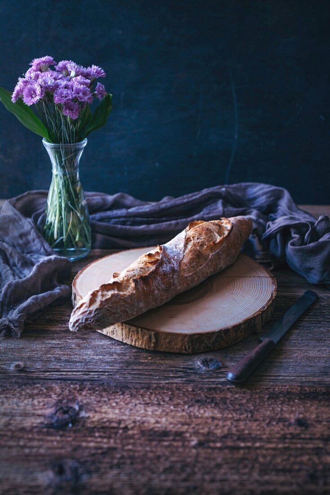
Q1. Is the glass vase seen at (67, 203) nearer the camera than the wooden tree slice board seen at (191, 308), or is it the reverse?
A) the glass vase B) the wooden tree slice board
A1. B

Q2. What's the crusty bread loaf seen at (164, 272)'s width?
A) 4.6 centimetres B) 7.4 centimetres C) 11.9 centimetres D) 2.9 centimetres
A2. B

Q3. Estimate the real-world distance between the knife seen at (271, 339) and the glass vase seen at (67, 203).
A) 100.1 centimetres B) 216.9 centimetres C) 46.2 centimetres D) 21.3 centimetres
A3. C

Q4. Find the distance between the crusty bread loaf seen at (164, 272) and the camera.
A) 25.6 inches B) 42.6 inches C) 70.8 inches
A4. B

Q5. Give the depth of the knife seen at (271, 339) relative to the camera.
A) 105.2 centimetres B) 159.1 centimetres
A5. A

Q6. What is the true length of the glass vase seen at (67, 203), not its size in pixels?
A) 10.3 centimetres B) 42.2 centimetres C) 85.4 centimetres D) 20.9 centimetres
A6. D

